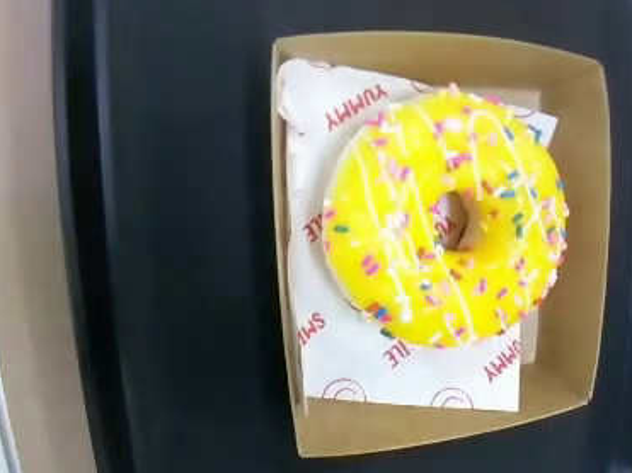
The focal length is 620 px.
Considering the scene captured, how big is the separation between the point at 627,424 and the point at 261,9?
0.229 metres

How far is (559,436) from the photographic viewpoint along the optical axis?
0.238 m

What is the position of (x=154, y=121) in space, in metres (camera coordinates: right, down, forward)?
(-0.056, -0.041, 0.210)

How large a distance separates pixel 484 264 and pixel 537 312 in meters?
0.043

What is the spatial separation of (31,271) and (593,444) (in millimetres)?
239

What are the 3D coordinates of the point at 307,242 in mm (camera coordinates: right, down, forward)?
(-3, 2, 215)

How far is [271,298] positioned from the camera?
22.3 cm

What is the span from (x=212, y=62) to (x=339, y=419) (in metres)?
0.137

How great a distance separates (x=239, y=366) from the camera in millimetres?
224

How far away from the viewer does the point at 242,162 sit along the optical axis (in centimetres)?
21.8

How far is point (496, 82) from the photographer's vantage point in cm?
22.4

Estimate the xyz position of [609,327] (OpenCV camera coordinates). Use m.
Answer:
(0.123, 0.035, 0.238)

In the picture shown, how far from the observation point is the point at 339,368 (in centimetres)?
22.3

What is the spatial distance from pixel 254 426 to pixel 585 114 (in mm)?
174

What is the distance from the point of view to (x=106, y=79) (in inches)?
7.99

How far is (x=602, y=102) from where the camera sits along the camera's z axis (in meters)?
0.216

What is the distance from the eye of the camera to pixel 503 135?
8.32 inches

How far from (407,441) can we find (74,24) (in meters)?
0.190
